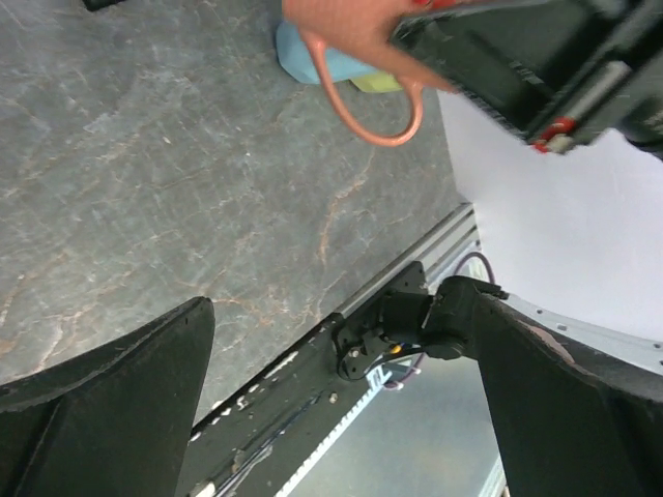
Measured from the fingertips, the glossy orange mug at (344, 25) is 14.4 cm away.
